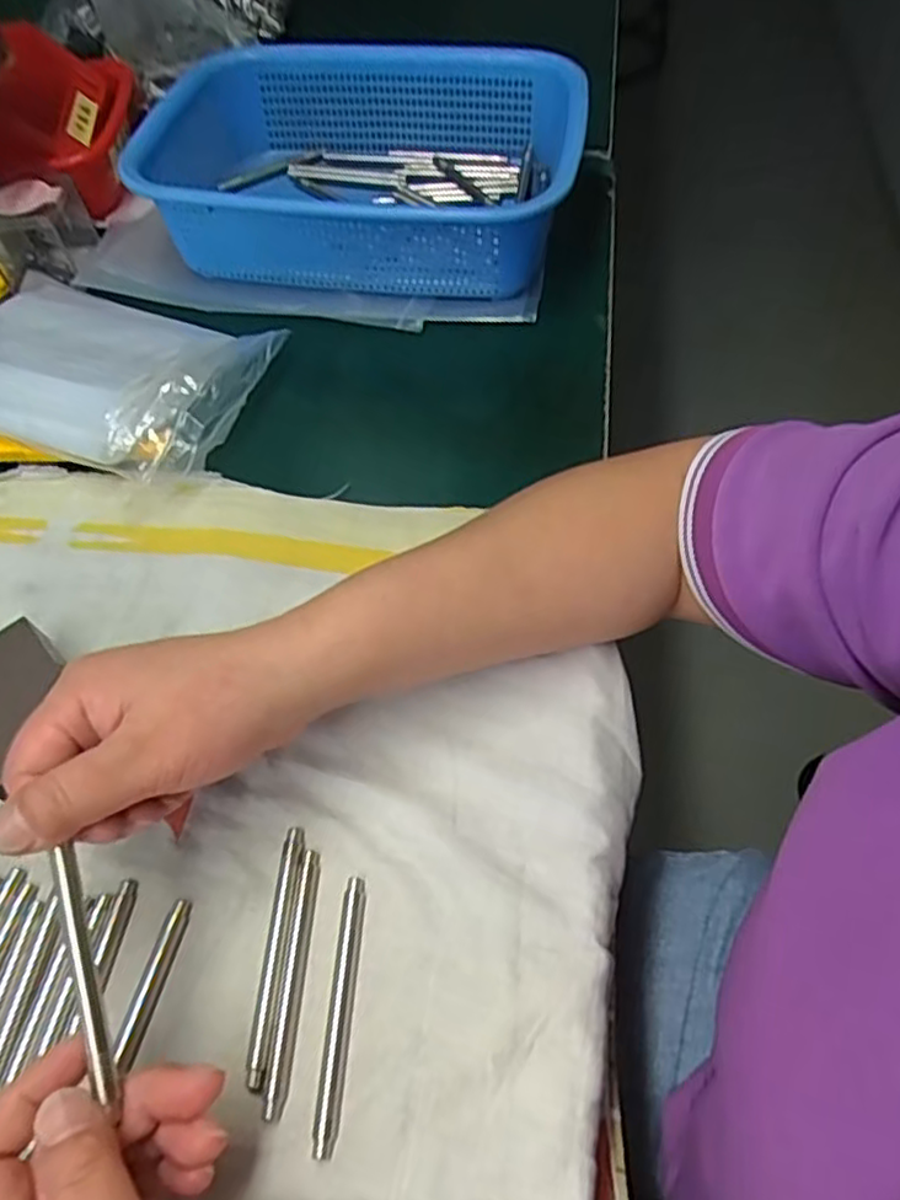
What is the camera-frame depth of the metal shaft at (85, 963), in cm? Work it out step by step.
Opposite edges: (59, 845), (109, 1111)
Actual size across the line of sight ≈ 8.6 cm
Size in pixels = √((109 − 59)² + (1111 − 845)²) = 271 px
Focal length ≈ 780 px
Depth = focal length × actual size ÷ size in pixels = 780 × 8.6 ÷ 271 = 24.8 cm
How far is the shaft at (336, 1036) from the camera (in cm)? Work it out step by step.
Opposite edges: (356, 876), (321, 1161)
Actual size across the line of sight ≈ 11.0 cm
Size in pixels = √((356 − 321)² + (1161 − 876)²) = 287 px
Depth = focal length × actual size ÷ size in pixels = 780 × 11.0 ÷ 287 = 29.9 cm
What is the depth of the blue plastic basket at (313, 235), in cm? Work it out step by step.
Opposite edges: (119, 174), (578, 174)
Actual size across the line of sight ≈ 32.0 cm
Size in pixels = 578 − 119 = 459 px
Depth = focal length × actual size ÷ size in pixels = 780 × 32.0 ÷ 459 = 54.4 cm
